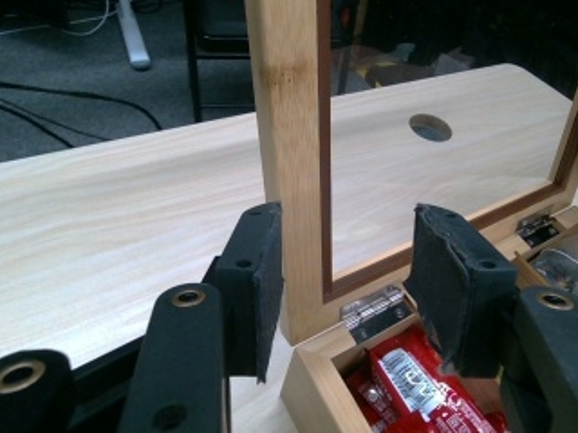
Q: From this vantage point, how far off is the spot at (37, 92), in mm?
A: It's 1377 mm away.
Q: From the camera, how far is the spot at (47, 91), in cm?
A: Close to 139 cm.
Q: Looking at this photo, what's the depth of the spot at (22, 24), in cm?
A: 162 cm from the camera.
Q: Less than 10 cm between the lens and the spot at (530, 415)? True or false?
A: true
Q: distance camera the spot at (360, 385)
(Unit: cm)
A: About 21 cm.
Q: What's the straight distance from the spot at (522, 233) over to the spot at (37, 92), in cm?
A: That's roughly 157 cm.
